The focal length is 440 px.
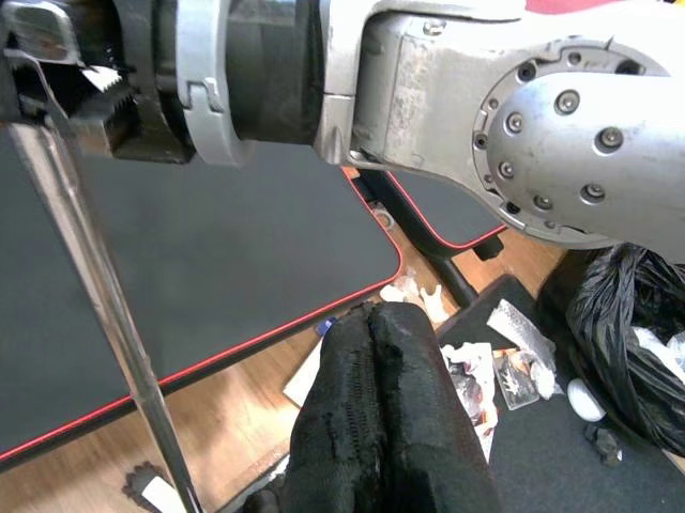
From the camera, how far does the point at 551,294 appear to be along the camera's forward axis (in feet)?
3.296

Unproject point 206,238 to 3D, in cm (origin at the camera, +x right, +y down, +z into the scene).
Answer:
(-12.3, -1.6, 36.9)

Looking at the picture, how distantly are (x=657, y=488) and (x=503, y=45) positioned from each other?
114.1cm

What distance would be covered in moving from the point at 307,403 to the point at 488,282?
99.2 cm

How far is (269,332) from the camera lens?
34.6cm

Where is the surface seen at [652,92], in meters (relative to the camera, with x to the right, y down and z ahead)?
(0.076, -0.041, 0.106)

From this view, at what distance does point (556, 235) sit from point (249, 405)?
0.633m

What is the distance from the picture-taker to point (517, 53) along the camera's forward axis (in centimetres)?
11.6

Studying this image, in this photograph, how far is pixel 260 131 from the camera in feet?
0.449

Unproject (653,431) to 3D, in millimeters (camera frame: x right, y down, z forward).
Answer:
(626, 359, 878)

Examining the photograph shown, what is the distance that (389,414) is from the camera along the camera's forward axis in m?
0.067

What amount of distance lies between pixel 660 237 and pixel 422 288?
79.5cm

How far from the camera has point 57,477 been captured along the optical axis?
1.789ft

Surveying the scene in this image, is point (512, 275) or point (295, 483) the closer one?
point (295, 483)

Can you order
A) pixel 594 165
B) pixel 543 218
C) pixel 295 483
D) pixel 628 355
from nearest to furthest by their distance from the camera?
pixel 295 483
pixel 594 165
pixel 543 218
pixel 628 355

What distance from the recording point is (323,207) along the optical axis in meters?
0.436

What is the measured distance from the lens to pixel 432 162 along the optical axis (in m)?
0.150

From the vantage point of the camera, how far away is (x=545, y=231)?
0.485ft

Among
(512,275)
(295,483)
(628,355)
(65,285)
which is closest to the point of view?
(295,483)

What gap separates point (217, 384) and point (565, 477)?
697 millimetres

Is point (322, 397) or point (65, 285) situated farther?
point (65, 285)

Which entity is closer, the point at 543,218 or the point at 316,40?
the point at 316,40

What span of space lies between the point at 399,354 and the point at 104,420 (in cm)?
29.2
